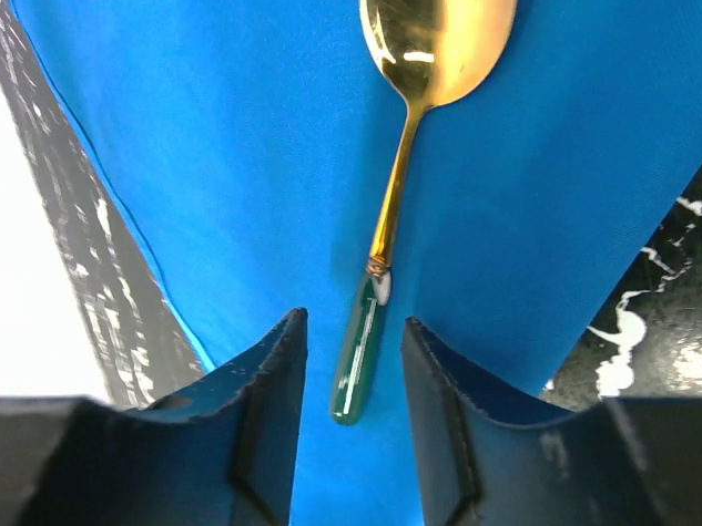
Camera distance of point x=610, y=306?
~11.2 cm
I need the actual distance from point x=610, y=306 to point x=214, y=74, not the on-screen one.
~15.9 cm
Figure out whether point x=434, y=116 or point x=203, y=381 is nearer the camera.
point x=203, y=381
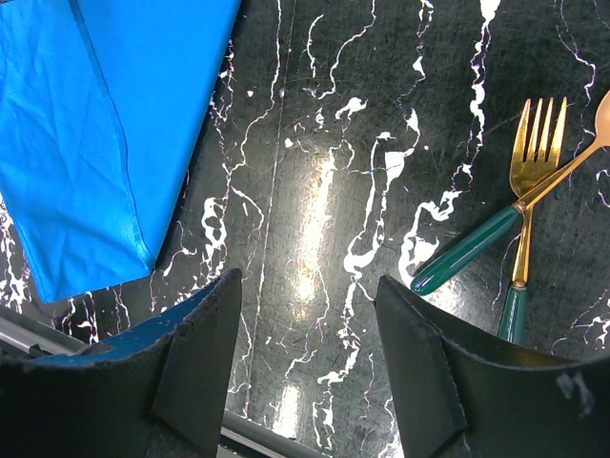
Camera distance of point x=556, y=98?
~20.9 cm
I need the actual distance from point x=308, y=34 to point x=350, y=396, not the on-screen one.
~27.5 cm
Figure out whether point x=32, y=235 or point x=350, y=396 is nearer the camera.
point x=350, y=396
